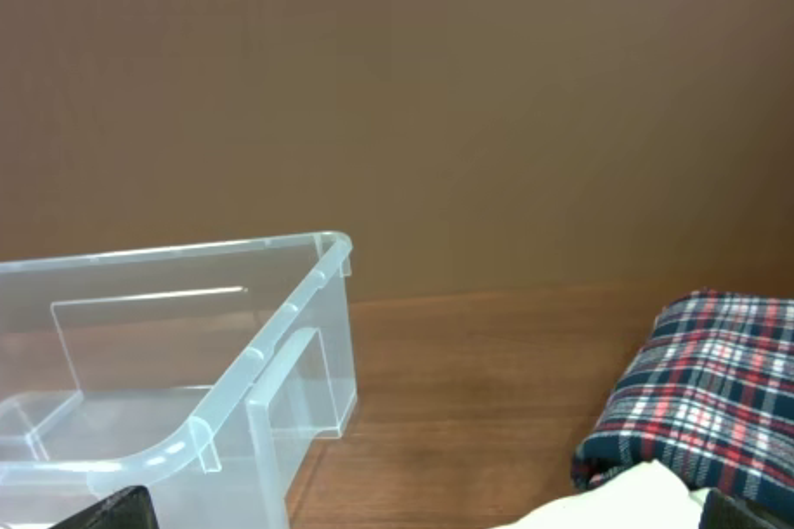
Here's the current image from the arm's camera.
**Question:** If you cut the picture in two and binned the half with the plaid cloth seen at [746, 398], which half, right or left, did you bin?
**Answer:** Right

**Question:** In a horizontally flipped print of this photo, which half, left or right, should you tell a friend to check for the plaid cloth seen at [746, 398]?
**Answer:** Left

